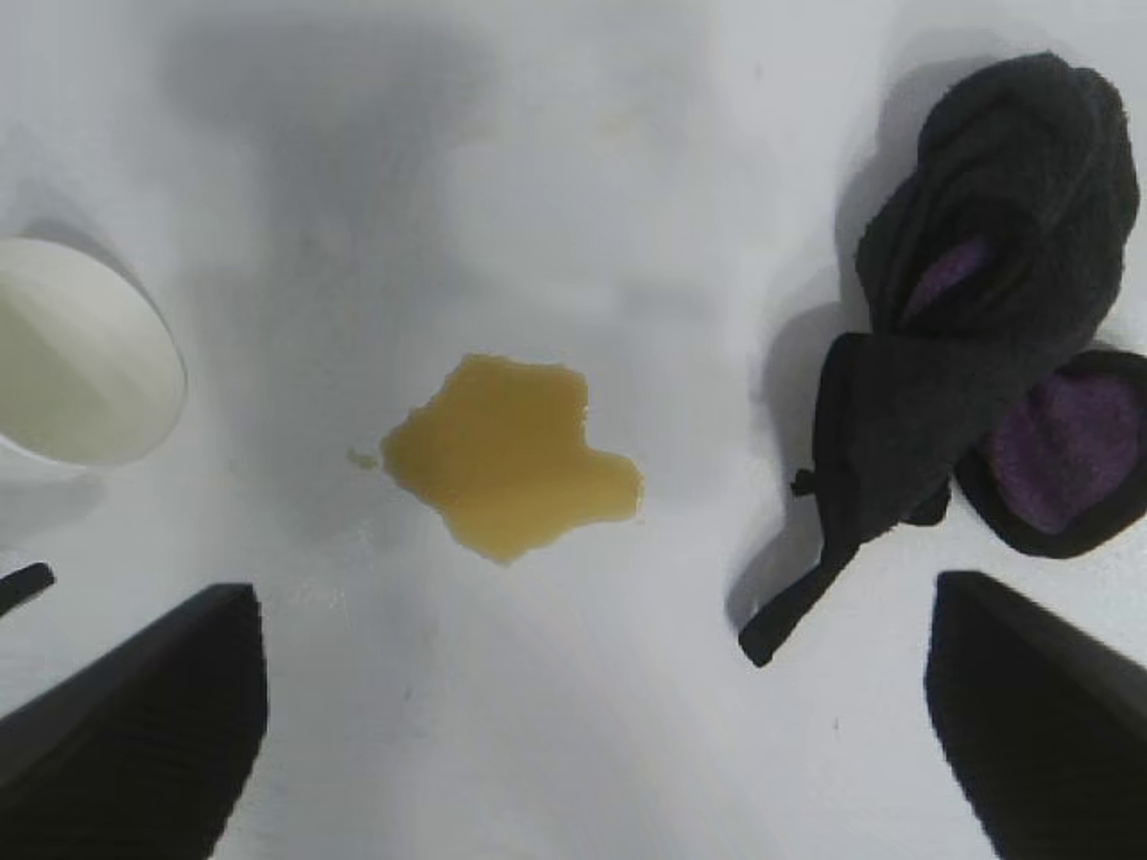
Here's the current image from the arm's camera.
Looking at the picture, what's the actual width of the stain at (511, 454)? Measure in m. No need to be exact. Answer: 0.06 m
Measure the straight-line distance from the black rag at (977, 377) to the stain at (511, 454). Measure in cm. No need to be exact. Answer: Best guess: 13 cm.
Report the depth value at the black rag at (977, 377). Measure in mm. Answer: Estimated at 196 mm.
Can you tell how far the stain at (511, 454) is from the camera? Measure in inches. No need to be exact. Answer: Roughly 11 in from the viewpoint.
